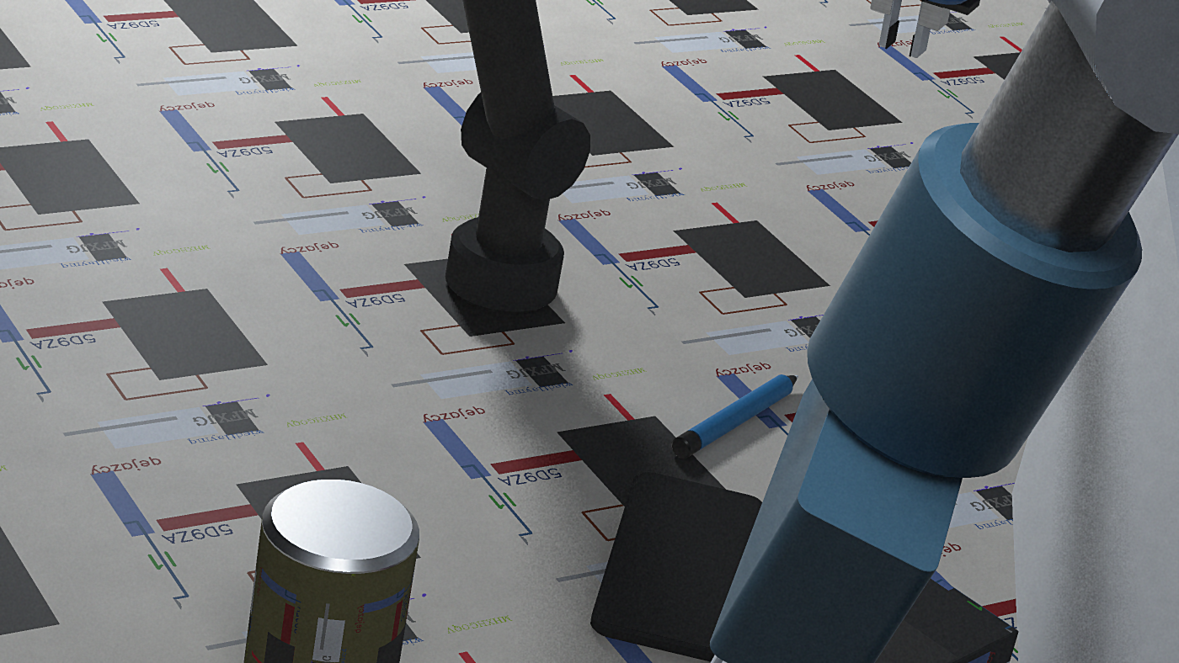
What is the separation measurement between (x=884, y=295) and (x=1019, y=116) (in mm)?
60

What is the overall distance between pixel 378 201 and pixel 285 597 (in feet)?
1.883

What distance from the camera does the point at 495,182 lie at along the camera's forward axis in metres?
1.688

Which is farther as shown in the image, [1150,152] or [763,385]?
[763,385]

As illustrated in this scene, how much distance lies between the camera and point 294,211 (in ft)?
5.857

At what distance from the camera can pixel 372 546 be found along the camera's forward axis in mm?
1281

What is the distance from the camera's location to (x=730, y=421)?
1.626 metres

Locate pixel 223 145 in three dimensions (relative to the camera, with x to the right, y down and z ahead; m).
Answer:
(-0.244, -0.124, 1.850)

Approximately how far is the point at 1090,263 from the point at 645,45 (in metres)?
1.438

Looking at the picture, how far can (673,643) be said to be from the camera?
56.35 inches

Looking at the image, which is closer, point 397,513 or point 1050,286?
point 1050,286

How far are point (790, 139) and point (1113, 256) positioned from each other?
131.8cm

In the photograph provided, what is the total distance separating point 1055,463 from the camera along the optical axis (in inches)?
58.57

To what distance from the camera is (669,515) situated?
5.028 ft

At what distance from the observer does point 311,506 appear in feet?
4.270

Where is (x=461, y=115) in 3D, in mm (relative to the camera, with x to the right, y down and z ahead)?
(-90, -152, 1948)

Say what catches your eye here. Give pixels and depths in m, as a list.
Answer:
- marker (733, 416): 1.629 m

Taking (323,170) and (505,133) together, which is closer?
(505,133)
